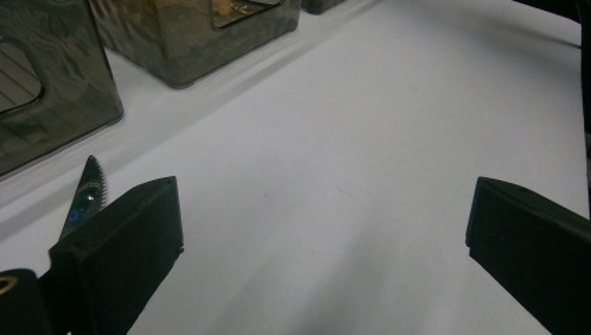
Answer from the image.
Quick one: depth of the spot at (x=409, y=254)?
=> 15 centimeters
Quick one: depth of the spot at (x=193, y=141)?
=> 18 centimeters
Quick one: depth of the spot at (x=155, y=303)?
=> 12 centimeters
